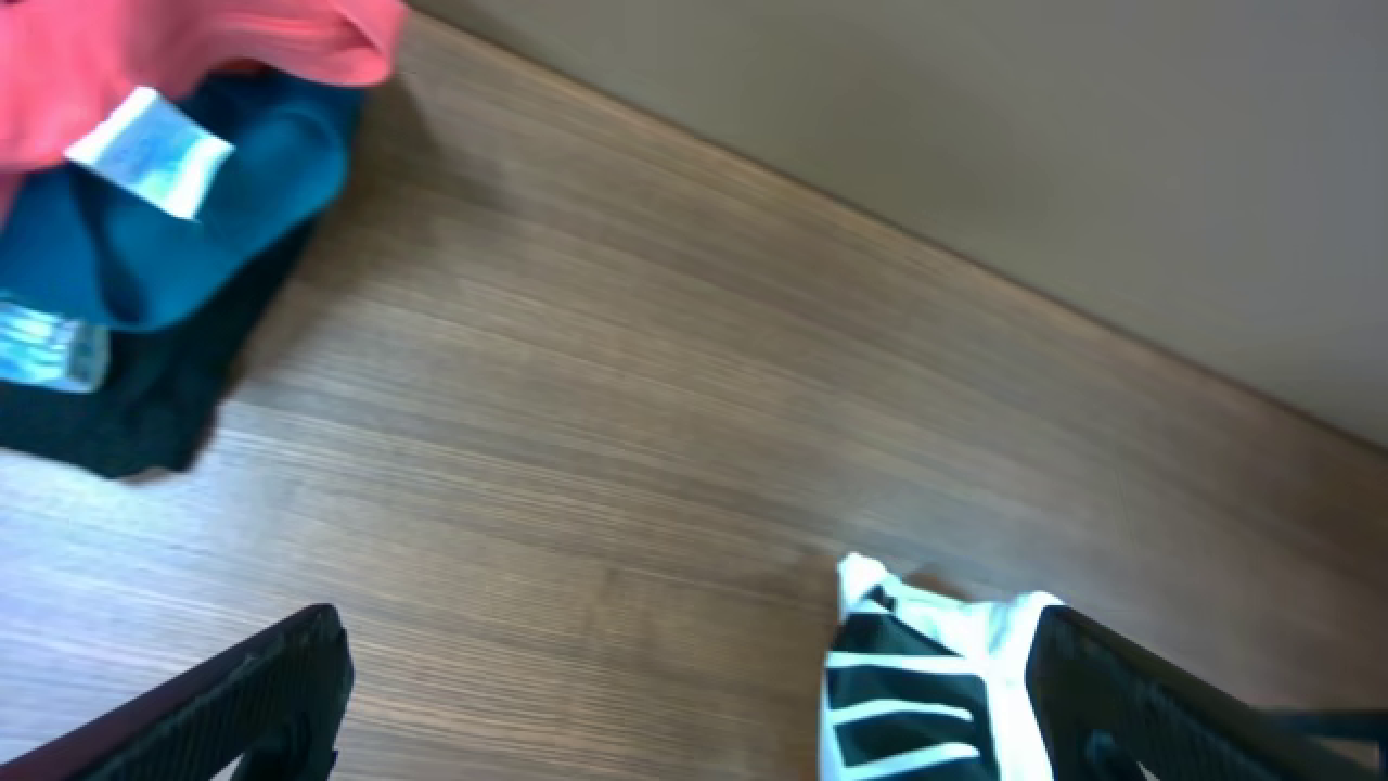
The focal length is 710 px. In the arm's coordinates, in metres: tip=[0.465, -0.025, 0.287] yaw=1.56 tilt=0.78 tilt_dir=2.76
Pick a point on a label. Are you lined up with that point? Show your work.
Label: pixel (146, 150)
Going straight down, the gripper lands at: (496, 589)
Gap right in the image ≈ -0.144 m
Gap up in the image ≈ 0.151 m
Image right, in the arm's axes = (cos(yaw), sin(yaw)) = (cos(1.56), sin(1.56)) = (0.011, 1.000)
Image up, in the arm's axes = (-sin(yaw), cos(yaw)) = (-1.000, 0.011)
Move = gap right × image right + gap up × image up = -0.144 × (0.011, 1.000) + 0.151 × (-1.000, 0.011) = (-0.153, -0.142) m
Target = tip + move = (0.465, -0.025) + (-0.153, -0.142) = (0.312, -0.167) m
Length of the move = √((-0.153)² + (-0.142)²) = 0.209 m
Lined up (within 0.02 m)? 0.209 ≥ 0.02, so no
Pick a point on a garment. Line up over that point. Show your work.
Garment: pixel (113, 263)
Going straight down, the gripper lands at: (496, 589)
Gap right in the image ≈ -0.157 m
Gap up in the image ≈ 0.118 m
Image right, in the arm's axes = (cos(yaw), sin(yaw)) = (cos(1.56), sin(1.56)) = (0.011, 1.000)
Image up, in the arm's axes = (-sin(yaw), cos(yaw)) = (-1.000, 0.011)
Move = gap right × image right + gap up × image up = -0.157 × (0.011, 1.000) + 0.118 × (-1.000, 0.011) = (-0.120, -0.156) m
Target = tip + move = (0.465, -0.025) + (-0.120, -0.156) = (0.345, -0.181) m
Length of the move = √((-0.120)² + (-0.156)²) = 0.197 m
Lined up to begin with (within 0.02 m)? 0.197 ≥ 0.02, so no
